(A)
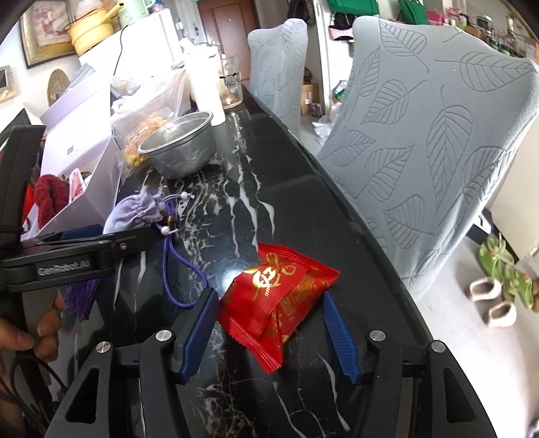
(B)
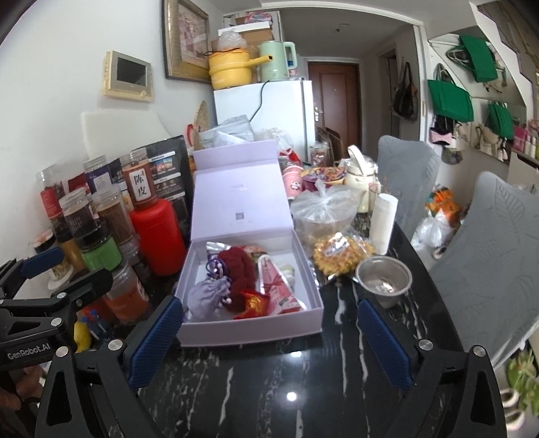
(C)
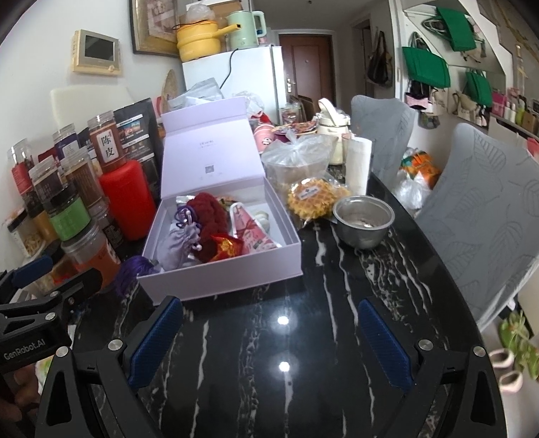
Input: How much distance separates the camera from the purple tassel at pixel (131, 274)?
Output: Somewhere near 9.5 inches.
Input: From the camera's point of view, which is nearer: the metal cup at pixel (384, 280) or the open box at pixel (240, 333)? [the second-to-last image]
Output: Should be the open box.
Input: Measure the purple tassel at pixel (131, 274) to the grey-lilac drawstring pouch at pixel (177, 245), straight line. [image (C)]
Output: I get 3.0 inches.
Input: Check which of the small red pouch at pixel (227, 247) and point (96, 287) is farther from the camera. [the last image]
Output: The more distant is the small red pouch at pixel (227, 247).
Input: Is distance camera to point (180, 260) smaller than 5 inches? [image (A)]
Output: no
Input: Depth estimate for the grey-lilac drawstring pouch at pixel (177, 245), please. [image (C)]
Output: That's 10.9 inches.
